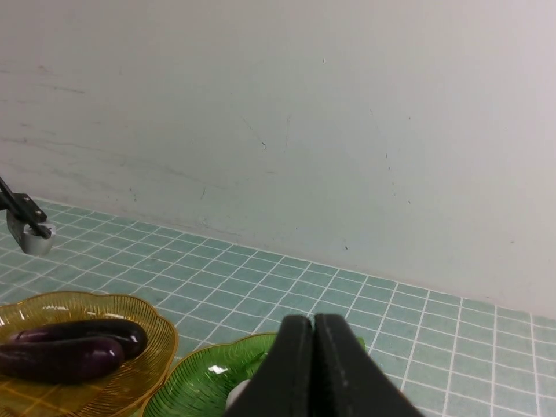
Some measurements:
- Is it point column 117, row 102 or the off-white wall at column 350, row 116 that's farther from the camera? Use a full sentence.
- Depth comparison of point column 117, row 102 and the off-white wall at column 350, row 116: the farther is point column 117, row 102.
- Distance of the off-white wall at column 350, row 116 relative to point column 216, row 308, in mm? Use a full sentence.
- The distance separating point column 216, row 308 and the off-white wall at column 350, row 116 is roughly 335 mm.
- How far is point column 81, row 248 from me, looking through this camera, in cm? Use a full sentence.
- Seen from the camera, point column 81, row 248 lies at a depth of 85.9 cm.
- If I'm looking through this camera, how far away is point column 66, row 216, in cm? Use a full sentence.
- The camera is separated from point column 66, row 216 by 98.1 cm.
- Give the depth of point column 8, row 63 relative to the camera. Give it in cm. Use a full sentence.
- From the viewpoint of this photo, point column 8, row 63 is 99.1 cm away.
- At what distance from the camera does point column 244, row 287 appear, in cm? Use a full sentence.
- Relative to the camera, point column 244, row 287 sits at a depth of 77.0 cm.
